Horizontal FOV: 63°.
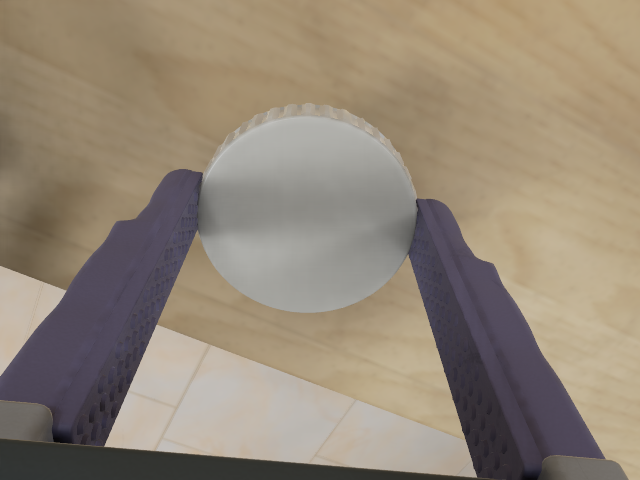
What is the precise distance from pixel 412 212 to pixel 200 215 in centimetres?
6.4

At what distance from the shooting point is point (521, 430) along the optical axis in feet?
0.279

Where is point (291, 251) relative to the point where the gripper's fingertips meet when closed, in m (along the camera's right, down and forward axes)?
(-0.005, 0.014, -0.005)

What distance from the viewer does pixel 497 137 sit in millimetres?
214

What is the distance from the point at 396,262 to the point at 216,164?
6.4 cm

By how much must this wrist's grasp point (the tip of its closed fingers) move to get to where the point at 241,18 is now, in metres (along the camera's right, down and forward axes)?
(-0.025, -0.072, 0.024)

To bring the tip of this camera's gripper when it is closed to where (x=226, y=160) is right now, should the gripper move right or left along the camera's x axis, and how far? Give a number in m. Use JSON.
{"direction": "left", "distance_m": 0.023}

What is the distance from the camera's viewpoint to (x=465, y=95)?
20.6cm

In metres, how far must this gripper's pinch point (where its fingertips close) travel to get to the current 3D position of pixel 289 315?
0.102

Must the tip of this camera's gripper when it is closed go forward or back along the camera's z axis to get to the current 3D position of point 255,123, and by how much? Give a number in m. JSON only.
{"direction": "back", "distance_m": 0.022}

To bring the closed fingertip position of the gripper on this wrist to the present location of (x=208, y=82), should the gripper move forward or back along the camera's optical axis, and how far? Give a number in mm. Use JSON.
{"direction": "forward", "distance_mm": 35}

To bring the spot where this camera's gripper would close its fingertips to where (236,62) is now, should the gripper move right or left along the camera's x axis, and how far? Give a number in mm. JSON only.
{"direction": "left", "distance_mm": 28}

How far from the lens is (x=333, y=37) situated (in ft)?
0.641

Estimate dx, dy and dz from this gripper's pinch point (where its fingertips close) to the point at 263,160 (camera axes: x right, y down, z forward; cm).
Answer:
(-1.2, -1.3, -1.9)

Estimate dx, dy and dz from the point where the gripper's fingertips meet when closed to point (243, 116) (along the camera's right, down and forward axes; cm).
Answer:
(-2.7, -4.0, 4.2)

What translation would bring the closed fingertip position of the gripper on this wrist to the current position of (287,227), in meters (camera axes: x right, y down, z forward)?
(-0.006, 0.006, -0.009)

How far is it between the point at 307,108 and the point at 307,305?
0.065 meters

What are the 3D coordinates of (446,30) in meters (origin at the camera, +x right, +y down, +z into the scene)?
(0.048, -0.079, 0.194)

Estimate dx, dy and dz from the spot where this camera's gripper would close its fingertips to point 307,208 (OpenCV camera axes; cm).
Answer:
(0.0, 0.1, -1.2)

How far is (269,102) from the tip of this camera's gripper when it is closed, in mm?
61
